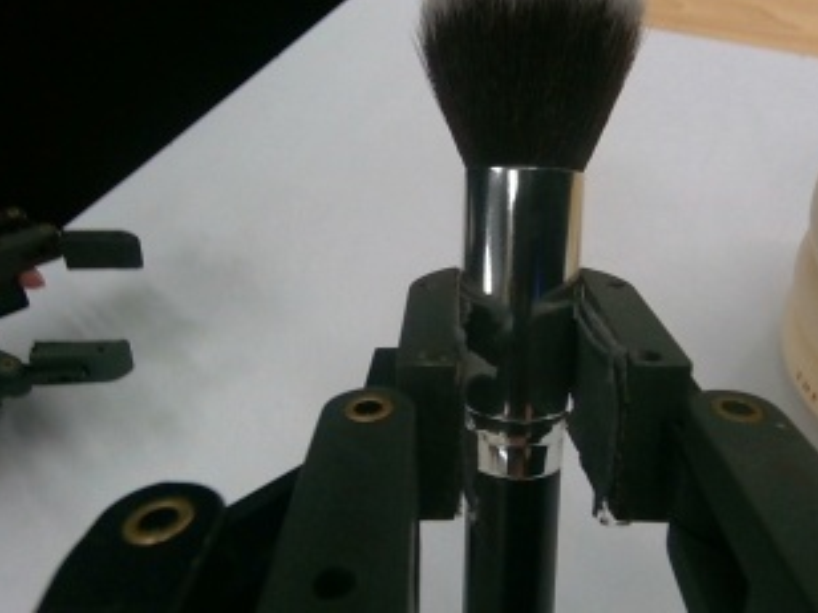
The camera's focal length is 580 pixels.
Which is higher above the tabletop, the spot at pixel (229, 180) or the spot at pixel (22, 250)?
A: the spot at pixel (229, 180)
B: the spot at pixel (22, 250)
B
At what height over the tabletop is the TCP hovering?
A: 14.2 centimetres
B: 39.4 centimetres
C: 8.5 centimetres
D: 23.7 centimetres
A
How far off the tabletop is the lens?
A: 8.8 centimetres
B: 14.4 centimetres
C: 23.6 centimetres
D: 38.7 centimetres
C
